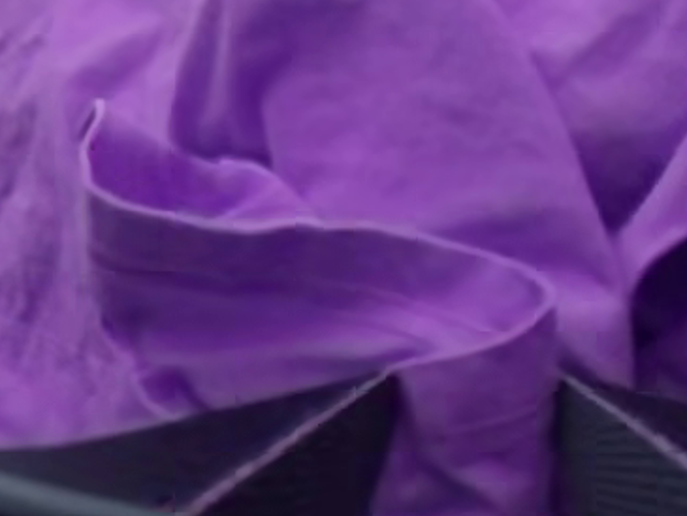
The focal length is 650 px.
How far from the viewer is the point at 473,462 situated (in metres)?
0.11

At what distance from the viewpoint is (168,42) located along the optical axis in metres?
0.20

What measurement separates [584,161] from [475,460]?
57mm

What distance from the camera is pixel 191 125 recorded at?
0.522 feet

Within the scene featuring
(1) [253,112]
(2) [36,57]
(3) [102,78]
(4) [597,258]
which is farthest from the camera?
(2) [36,57]

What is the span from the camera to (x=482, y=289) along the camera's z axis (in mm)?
107

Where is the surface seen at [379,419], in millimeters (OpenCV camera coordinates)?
(5, 25, 101)

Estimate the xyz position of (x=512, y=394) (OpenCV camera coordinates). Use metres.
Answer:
(0.027, 0.023, 0.103)

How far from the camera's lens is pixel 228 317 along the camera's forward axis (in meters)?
0.13

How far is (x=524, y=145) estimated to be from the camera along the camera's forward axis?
111mm

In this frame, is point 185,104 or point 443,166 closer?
point 443,166

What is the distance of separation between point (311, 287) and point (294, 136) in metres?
0.03

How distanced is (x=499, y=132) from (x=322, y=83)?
0.04m

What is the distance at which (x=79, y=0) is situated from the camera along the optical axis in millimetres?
236

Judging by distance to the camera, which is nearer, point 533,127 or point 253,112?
point 533,127

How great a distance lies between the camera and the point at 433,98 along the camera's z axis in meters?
0.12

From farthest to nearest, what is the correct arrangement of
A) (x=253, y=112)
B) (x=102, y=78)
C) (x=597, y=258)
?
(x=102, y=78), (x=253, y=112), (x=597, y=258)

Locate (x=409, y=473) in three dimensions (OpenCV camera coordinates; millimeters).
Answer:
(11, 39, 113)

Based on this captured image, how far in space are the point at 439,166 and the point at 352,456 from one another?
0.06 meters

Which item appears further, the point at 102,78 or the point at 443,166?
the point at 102,78

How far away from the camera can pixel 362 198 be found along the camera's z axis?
0.12 metres

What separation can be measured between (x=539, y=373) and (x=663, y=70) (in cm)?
5.9

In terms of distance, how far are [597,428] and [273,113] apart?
0.09 m
